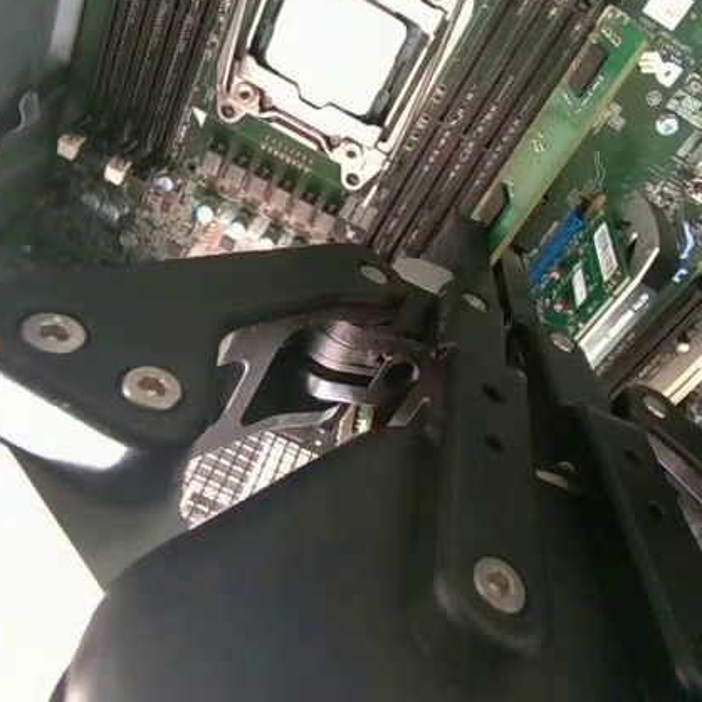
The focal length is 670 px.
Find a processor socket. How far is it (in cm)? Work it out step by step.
Position in the image: (350, 22)
Endpoints: (237, 9), (437, 75)
Span in the image = sqrt((437 - 237)^2 + (75 - 9)^2) = 211 px
Real span ≈ 7.6 cm
Distance = focal length * real span / span in the image = 670 * 7.6 / 211 = 24.1 cm
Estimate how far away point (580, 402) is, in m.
0.115
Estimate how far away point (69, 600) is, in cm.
6.8
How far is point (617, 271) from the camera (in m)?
0.213
